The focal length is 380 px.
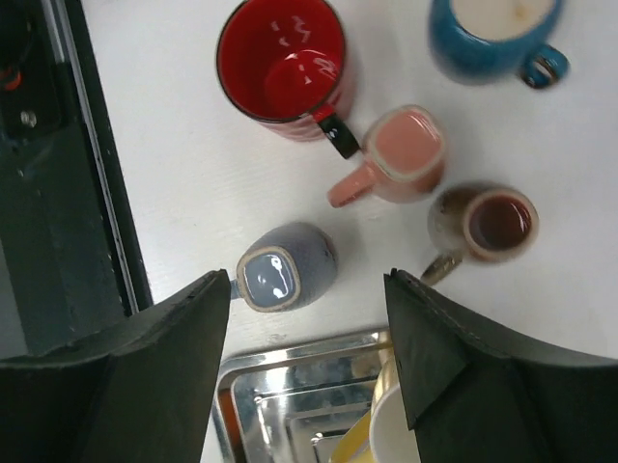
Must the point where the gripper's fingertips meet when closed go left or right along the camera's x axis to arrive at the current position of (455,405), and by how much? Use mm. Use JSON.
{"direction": "right", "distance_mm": 32}

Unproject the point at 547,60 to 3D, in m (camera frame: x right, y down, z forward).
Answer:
(0.159, -0.118, 0.249)

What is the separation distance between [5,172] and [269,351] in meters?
0.337

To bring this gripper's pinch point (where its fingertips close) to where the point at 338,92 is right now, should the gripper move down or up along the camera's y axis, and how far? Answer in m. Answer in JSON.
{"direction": "up", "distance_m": 0.111}

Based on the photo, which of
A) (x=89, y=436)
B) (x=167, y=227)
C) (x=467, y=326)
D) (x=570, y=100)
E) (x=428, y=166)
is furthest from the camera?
(x=167, y=227)

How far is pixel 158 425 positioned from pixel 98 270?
1.142ft

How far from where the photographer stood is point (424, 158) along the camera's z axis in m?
0.225

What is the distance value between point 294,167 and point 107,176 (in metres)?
0.196

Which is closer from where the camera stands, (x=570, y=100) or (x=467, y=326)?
(x=467, y=326)

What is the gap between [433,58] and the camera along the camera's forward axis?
30.2cm

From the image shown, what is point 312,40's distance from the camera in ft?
0.950

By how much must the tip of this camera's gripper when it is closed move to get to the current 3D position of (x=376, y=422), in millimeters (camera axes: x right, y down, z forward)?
(40, 92, 72)

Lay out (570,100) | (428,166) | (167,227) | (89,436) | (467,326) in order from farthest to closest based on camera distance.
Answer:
(167,227), (570,100), (428,166), (467,326), (89,436)

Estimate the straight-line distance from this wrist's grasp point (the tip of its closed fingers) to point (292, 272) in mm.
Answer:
95

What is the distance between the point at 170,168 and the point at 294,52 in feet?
0.508

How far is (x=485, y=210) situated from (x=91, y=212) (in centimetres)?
36.1

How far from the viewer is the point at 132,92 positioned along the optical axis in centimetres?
35.9

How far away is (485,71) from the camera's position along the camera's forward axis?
0.261m

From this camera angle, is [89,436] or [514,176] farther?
[514,176]

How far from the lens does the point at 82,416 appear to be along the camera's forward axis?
5.7 centimetres

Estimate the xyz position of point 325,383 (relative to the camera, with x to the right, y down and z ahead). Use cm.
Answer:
(1.4, 12.9, 33.0)

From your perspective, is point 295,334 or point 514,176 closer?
point 514,176

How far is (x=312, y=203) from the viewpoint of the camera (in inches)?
12.92

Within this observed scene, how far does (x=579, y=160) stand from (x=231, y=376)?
0.342 meters

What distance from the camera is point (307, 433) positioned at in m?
0.337

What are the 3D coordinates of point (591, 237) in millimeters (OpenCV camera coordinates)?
(215, 1, 285)

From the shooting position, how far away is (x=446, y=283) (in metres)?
0.308
